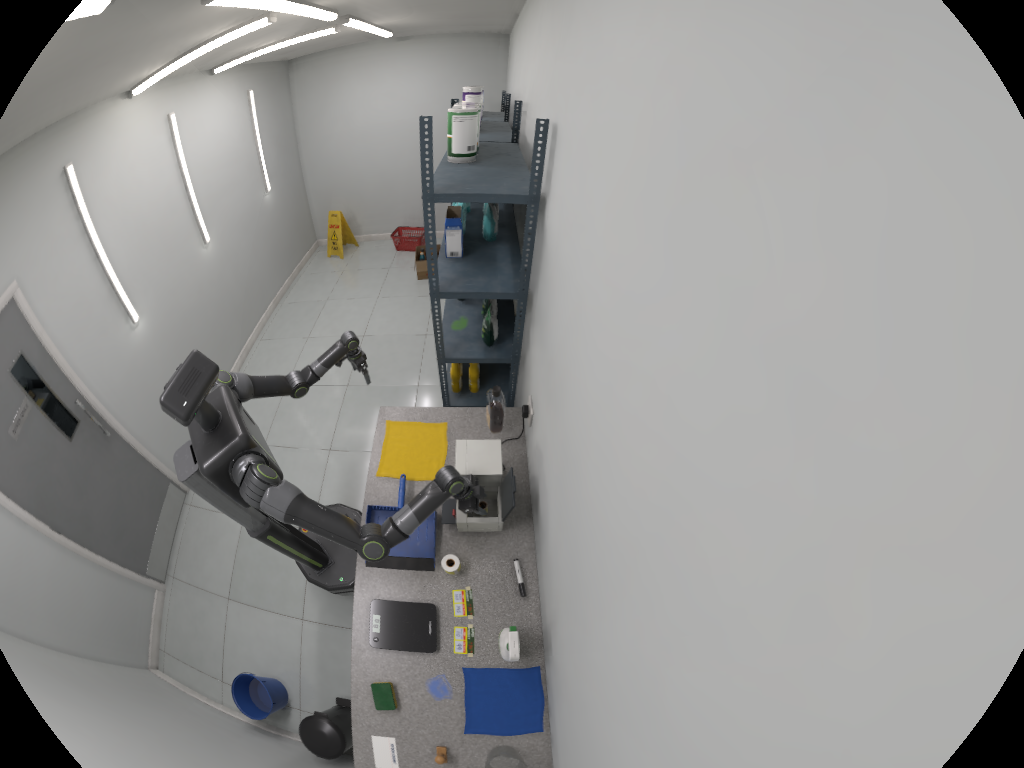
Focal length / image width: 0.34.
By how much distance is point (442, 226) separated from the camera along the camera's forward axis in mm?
4210

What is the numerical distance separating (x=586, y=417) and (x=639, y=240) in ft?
1.057

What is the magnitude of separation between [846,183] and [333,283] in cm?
425.1

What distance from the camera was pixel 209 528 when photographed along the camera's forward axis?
167.3 centimetres

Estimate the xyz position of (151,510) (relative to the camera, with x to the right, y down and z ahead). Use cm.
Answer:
(-252.0, 88.4, 135.9)

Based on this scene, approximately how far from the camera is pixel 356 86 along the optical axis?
2615mm

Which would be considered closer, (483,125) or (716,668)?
(716,668)

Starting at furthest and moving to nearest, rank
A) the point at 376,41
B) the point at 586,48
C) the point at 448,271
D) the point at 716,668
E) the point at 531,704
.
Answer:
the point at 376,41
the point at 448,271
the point at 531,704
the point at 586,48
the point at 716,668

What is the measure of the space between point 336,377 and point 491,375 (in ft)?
5.247

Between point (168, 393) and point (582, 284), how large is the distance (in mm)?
964

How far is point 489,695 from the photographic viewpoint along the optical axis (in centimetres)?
75.3

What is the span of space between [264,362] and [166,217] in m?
1.657

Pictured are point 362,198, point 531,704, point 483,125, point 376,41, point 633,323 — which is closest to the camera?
point 633,323

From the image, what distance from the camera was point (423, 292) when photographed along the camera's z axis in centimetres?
348.2

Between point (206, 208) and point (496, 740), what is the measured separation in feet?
12.341

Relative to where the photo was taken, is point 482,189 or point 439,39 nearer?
point 482,189

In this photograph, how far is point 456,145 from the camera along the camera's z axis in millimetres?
1088

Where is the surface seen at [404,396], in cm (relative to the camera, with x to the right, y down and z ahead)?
(-83.2, 9.7, 259.9)

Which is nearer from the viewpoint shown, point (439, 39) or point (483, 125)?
point (483, 125)

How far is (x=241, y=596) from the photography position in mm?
1446

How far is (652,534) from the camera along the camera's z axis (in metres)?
0.334

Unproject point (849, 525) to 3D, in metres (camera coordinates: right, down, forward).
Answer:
(0.174, 0.073, 0.108)

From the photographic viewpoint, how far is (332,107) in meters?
2.750
